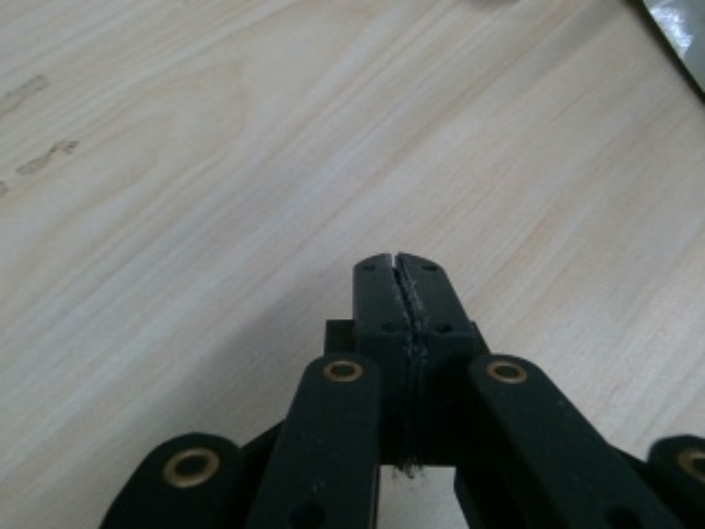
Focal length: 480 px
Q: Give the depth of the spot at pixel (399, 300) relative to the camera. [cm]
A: 8.1 cm
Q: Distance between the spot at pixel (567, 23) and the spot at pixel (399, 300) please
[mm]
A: 156 mm
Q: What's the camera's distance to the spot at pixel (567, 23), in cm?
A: 17.9 cm
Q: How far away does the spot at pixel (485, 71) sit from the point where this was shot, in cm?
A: 16.8 cm
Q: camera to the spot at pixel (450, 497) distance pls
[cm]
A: 11.9 cm
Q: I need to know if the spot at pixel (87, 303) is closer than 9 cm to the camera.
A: no
